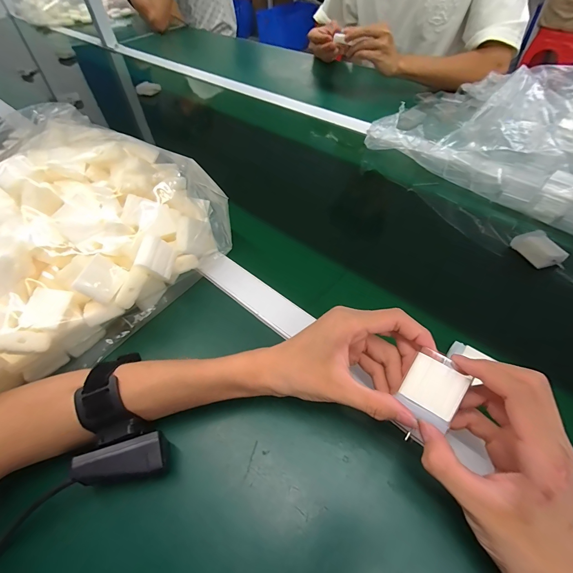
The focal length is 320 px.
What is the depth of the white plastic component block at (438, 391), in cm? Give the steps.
Edges: (450, 359), (417, 419)
Actual size ≈ 5.1 cm
Size in pixels = √((450 − 417)² + (419 − 359)²) = 68 px
Distance = focal length × actual size ÷ size in pixels = 320 × 5.1 ÷ 68 = 24.0 cm
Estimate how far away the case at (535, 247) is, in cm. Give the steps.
Edges: (520, 234), (558, 265)
Actual size ≈ 6.3 cm
Size in pixels = √((558 − 520)² + (265 − 234)²) = 49 px
Distance = focal length × actual size ÷ size in pixels = 320 × 6.3 ÷ 49 = 41.1 cm
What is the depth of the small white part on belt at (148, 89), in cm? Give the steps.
Edges: (135, 87), (161, 90)
Actual size ≈ 6.7 cm
Size in pixels = √((161 − 135)² + (90 − 87)²) = 26 px
Distance = focal length × actual size ÷ size in pixels = 320 × 6.7 ÷ 26 = 82.5 cm
